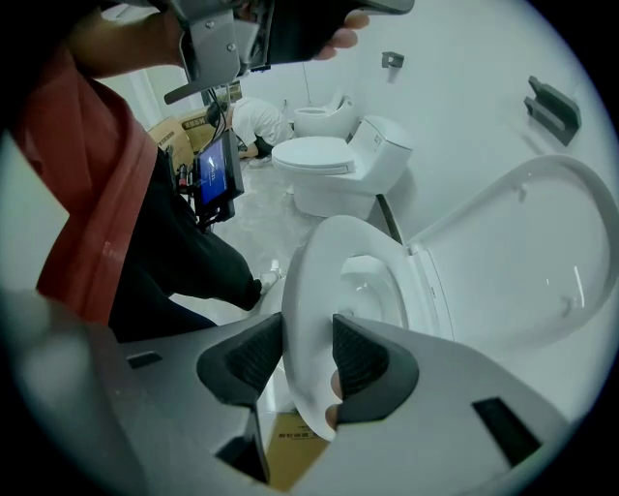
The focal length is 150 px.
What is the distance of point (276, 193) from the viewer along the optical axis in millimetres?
1092

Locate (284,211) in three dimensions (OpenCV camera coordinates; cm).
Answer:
(-18.5, -23.2, 101.0)

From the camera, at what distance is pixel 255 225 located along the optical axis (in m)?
0.936

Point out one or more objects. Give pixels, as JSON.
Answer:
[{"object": "lid", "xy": [521, 261]}]

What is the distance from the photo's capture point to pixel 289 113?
1.384 meters

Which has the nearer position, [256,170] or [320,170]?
[320,170]

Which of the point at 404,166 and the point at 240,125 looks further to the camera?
the point at 240,125

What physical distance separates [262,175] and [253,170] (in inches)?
5.41

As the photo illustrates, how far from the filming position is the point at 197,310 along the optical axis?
64.6 cm

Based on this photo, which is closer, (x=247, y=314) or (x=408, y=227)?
(x=247, y=314)

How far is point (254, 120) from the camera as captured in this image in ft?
3.058

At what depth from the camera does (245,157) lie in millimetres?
1293

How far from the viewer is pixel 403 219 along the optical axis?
33.33 inches

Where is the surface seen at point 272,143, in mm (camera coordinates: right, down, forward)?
(-337, -876, 1104)

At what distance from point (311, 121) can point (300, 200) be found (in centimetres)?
88.7

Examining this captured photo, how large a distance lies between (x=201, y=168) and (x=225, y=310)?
738 mm

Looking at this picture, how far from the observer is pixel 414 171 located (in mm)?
696

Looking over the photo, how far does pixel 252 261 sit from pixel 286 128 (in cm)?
121.0
